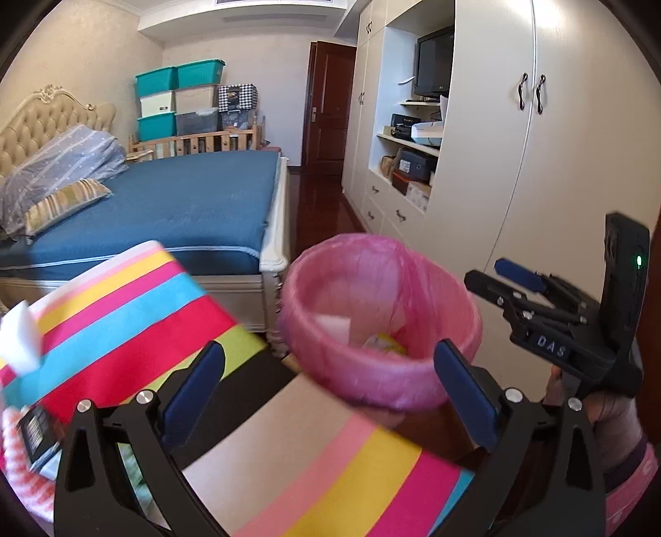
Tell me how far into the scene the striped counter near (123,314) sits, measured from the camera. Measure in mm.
Approximately 232 mm.

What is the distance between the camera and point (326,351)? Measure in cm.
Approximately 21.5 cm.

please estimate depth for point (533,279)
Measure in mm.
Approximately 185 mm.

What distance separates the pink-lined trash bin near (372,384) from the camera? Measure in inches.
Approximately 8.4 in.

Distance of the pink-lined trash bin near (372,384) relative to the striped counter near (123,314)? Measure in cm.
Approximately 29.4 cm.

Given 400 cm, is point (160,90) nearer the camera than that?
Yes.

